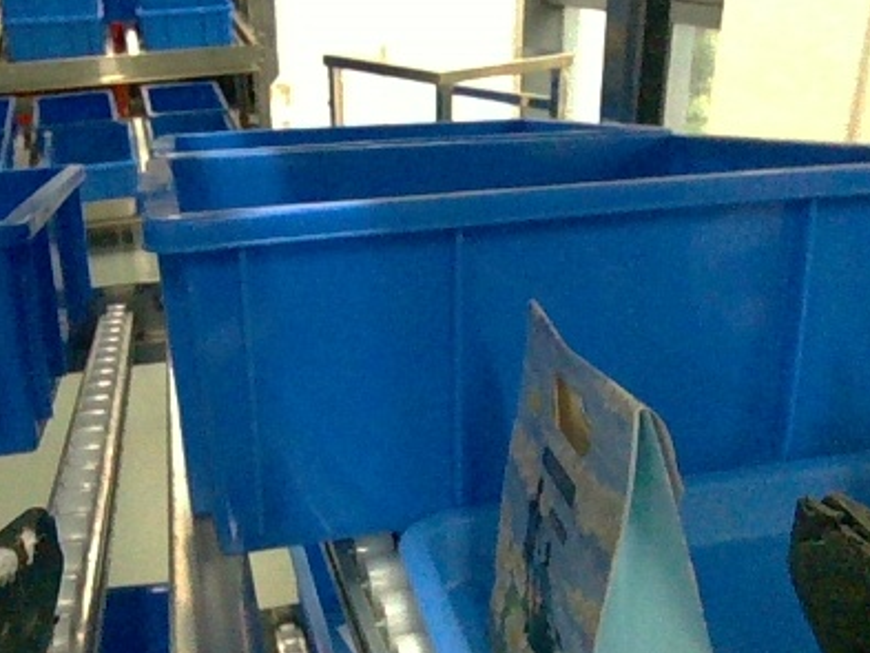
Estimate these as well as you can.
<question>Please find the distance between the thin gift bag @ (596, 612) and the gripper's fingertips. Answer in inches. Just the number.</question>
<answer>7.4</answer>
